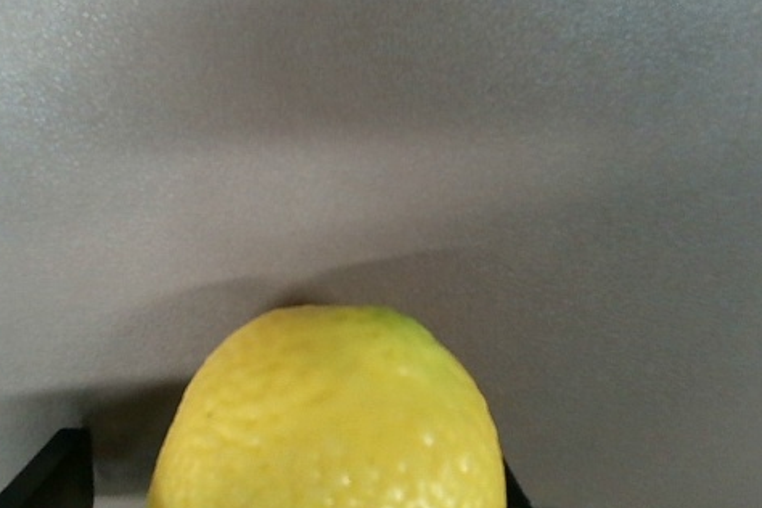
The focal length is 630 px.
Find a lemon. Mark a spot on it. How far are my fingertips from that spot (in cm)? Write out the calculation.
Where the fingertips would meet: pixel (276, 464), depth ≈ 16.4 cm
Lemon: pixel (330, 470), depth ≈ 8.8 cm
Ahead = object depth - fingertip depth = 8.8 - 16.4 = -7.6 cm
Right of the fingertips ≈ 1.2 cm
Down from the fingertips ≈ -2.8 cm
Distance = sqrt(ahead^2 + right^2 + down^2) = sqrt((-7.6)^2 + 1.2^2 + (-2.8)^2) = 8.2 cm
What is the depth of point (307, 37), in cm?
12.2
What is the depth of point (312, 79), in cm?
12.4
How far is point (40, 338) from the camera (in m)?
0.14
